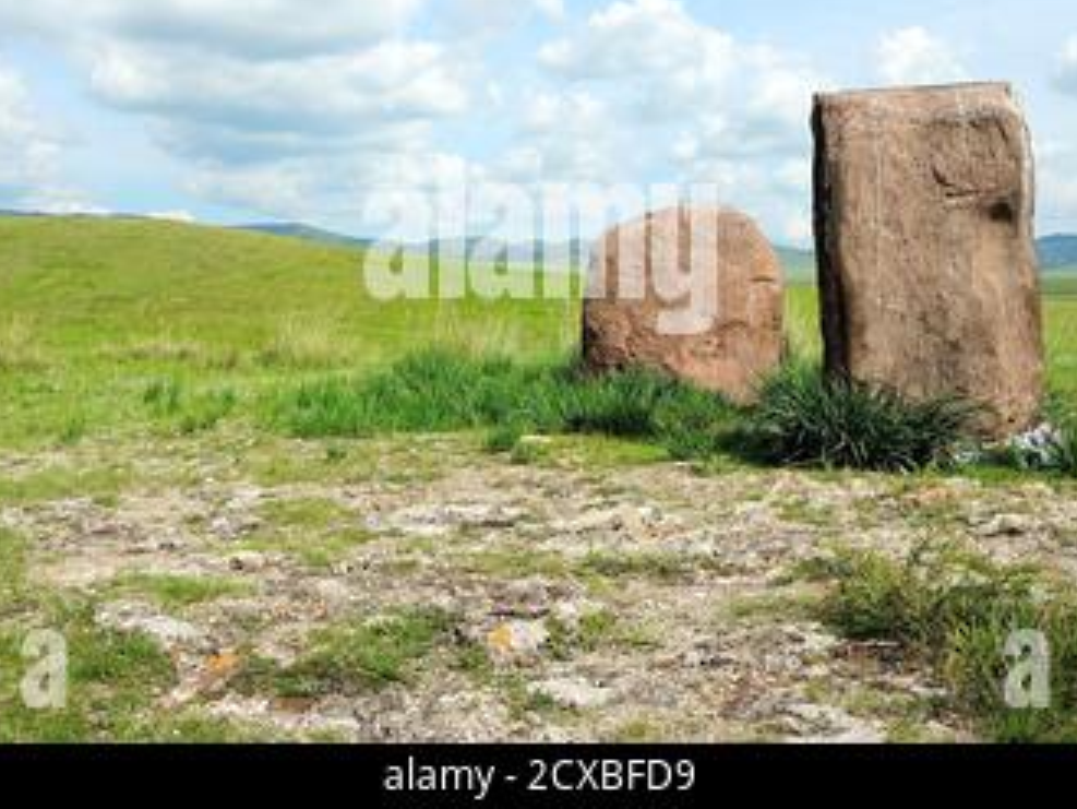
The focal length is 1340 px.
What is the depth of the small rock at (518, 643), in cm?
617.2
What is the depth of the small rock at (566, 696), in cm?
555.5
